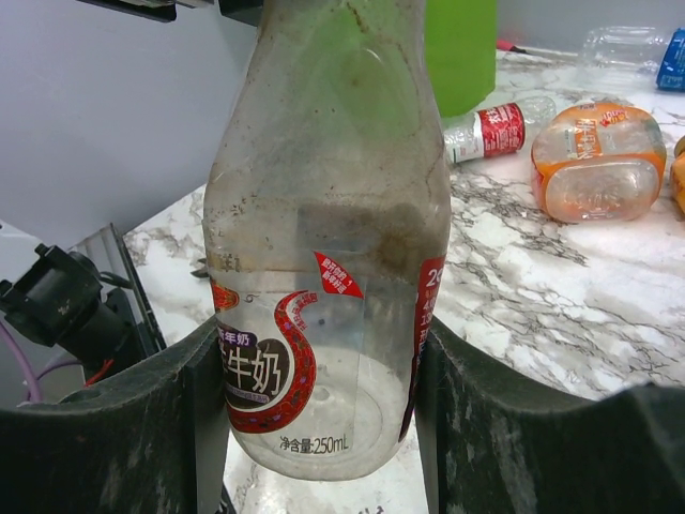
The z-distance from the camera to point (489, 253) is 43.6 centimeters.
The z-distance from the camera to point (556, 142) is 45.3 centimeters.
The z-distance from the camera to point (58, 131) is 61.5 centimeters.
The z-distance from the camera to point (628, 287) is 36.4 centimeters.
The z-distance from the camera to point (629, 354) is 32.7 centimeters.
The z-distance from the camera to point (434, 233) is 9.5 centimeters.
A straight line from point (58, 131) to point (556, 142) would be 67.9 centimeters long.
